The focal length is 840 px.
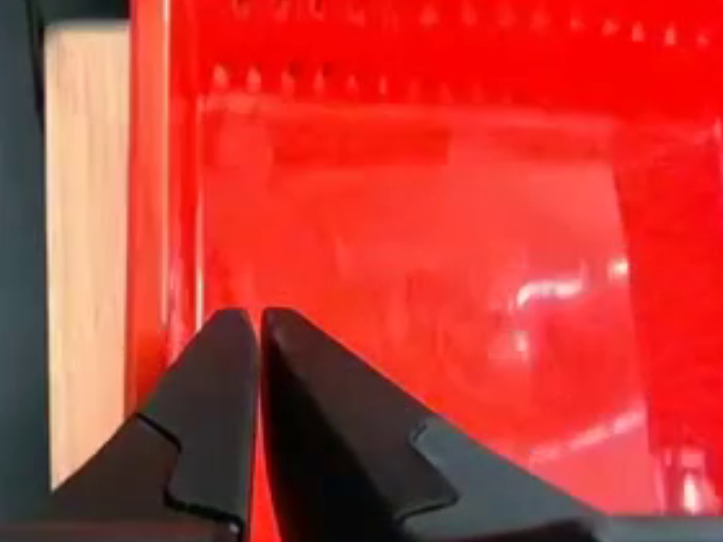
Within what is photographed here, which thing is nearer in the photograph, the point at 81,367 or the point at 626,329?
the point at 81,367

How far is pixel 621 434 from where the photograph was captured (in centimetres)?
19.4

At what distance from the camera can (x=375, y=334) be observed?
17.8 centimetres

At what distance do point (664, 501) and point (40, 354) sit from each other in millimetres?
150

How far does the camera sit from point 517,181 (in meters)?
0.20

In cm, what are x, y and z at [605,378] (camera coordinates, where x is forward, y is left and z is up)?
(19.5, -5.0, -2.2)

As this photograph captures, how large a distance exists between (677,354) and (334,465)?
14.5cm

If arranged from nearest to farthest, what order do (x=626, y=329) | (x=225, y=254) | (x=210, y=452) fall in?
(x=210, y=452), (x=225, y=254), (x=626, y=329)

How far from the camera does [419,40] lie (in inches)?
6.60

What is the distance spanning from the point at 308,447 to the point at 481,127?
0.412 feet

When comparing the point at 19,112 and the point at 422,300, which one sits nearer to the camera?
the point at 422,300

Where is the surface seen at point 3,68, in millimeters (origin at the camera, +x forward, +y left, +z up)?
(225, 103, 58)

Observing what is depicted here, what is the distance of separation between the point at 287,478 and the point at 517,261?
0.11m

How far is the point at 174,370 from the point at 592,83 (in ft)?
0.45

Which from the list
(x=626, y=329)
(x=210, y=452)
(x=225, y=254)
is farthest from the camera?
(x=626, y=329)

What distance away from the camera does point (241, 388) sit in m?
0.08

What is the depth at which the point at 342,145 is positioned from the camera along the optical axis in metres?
0.18

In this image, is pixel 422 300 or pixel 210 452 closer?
pixel 210 452

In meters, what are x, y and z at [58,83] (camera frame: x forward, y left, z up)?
(0.184, 0.070, 0.043)

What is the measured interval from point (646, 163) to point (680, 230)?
17mm

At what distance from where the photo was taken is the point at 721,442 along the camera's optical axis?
20.1 cm

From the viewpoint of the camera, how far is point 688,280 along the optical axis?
0.674 ft

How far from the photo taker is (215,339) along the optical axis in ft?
0.31
